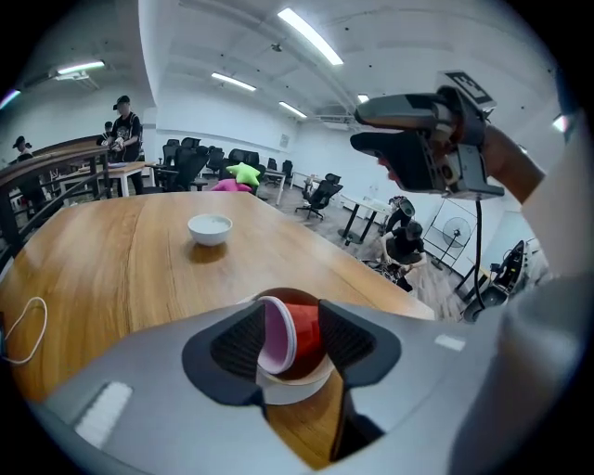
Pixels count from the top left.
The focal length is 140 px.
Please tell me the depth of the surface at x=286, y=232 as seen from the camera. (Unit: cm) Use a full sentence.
The surface at x=286, y=232 has a depth from the camera of 46 centimeters.
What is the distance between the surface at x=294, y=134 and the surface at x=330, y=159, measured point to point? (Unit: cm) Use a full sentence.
The segment joining the surface at x=294, y=134 and the surface at x=330, y=159 has a length of 246 centimeters.
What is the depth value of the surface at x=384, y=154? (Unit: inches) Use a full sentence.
The estimated depth of the surface at x=384, y=154 from the camera is 6 inches.
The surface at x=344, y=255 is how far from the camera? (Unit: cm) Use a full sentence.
Relative to the camera, the surface at x=344, y=255 sits at a depth of 42 centimeters.
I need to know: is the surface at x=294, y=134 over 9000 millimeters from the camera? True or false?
False
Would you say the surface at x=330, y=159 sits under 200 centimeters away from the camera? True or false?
False
